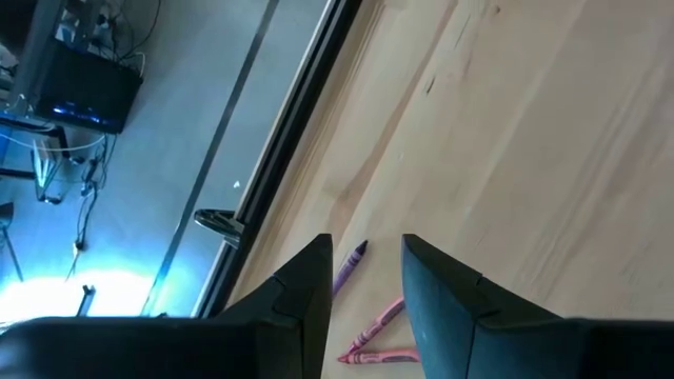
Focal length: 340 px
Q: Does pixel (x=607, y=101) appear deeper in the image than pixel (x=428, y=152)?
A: No.
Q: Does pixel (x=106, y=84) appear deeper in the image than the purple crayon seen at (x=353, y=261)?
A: Yes.
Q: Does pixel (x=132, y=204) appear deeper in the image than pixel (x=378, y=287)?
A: Yes.
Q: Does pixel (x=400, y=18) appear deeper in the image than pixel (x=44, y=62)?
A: No.
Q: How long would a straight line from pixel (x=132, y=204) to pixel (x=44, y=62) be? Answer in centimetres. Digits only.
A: 97.7
